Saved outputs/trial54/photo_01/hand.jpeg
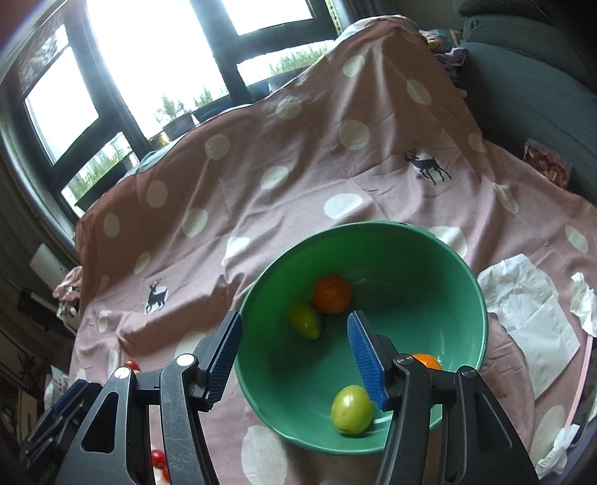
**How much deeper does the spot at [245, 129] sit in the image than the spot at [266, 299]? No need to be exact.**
0.27m

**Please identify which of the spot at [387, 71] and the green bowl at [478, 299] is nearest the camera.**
The green bowl at [478, 299]

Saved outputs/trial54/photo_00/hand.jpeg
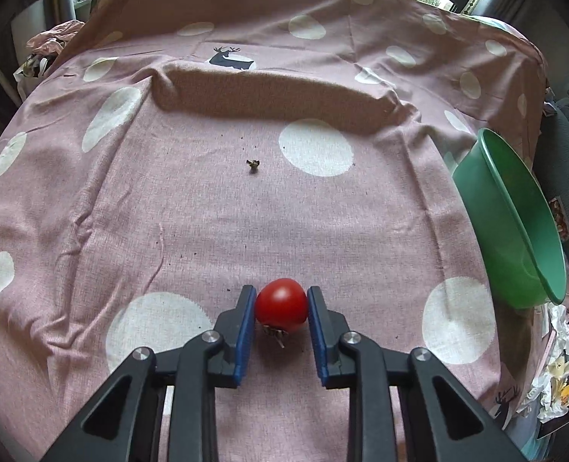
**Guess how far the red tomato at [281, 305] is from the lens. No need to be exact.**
0.10m

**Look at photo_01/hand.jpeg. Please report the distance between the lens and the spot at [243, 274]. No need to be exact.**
0.30m

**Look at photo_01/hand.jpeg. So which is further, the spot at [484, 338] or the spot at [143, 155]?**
The spot at [143, 155]

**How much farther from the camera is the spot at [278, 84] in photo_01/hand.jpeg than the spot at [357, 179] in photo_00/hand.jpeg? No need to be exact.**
0.82m

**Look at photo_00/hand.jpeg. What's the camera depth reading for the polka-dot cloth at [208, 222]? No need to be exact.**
0.14m

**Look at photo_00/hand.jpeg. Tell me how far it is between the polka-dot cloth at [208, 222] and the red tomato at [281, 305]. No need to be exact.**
0.07m

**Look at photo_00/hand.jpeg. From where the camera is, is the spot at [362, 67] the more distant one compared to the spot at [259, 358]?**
Yes

